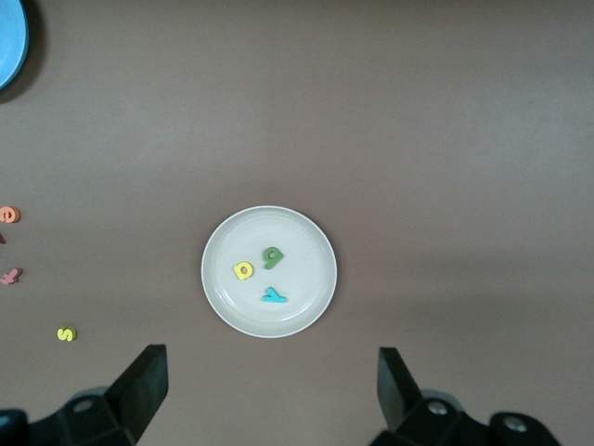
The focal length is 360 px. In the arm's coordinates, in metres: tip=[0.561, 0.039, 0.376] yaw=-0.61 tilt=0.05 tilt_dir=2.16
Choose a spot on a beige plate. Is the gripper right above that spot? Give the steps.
Beige plate: pixel (269, 228)
Where the gripper would land: (300, 239)
Error right in the picture: about -0.046 m
Error up in the picture: about 0.018 m
Picture right, in the arm's axes = (cos(yaw), sin(yaw)) = (cos(-0.61), sin(-0.61)) = (0.820, -0.573)
Picture up, in the arm's axes = (-sin(yaw), cos(yaw)) = (0.573, 0.820)
Move = error right * picture right + error up * picture up = -0.046 * (0.820, -0.573) + 0.018 * (0.573, 0.820) = (-0.027, 0.041) m
Goal = tip + move = (0.561, 0.039) + (-0.027, 0.041) = (0.534, 0.080) m
Distance to move = sqrt((-0.027)^2 + 0.041^2) = 0.049 m
Lined up (within 0.02 m)? 0.049 >= 0.02, so no
